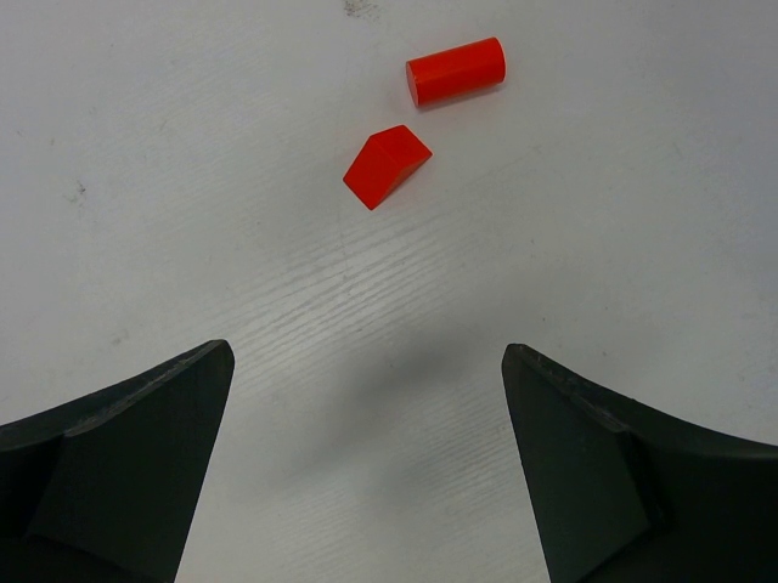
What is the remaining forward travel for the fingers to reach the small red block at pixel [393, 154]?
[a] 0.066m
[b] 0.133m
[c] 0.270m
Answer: b
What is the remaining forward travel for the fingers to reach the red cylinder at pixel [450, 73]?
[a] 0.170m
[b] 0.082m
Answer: a
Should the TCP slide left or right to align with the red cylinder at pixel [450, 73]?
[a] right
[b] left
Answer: a
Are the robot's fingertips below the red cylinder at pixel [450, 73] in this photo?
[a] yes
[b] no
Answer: a
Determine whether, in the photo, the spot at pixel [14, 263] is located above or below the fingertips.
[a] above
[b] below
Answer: a
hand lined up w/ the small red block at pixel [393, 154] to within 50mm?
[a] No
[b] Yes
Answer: b
